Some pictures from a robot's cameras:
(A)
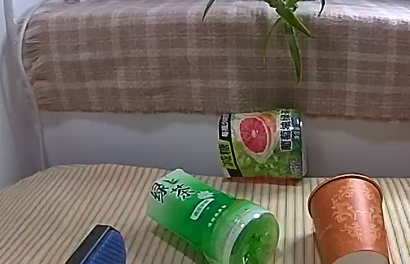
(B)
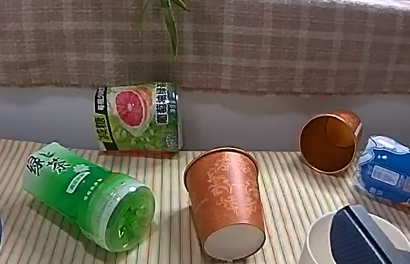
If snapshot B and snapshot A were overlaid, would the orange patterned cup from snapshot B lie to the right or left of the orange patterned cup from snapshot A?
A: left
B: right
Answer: A: left
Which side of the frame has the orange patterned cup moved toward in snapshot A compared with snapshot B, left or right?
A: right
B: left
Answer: A: right
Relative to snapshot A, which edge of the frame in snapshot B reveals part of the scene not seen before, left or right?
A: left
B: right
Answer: B: right
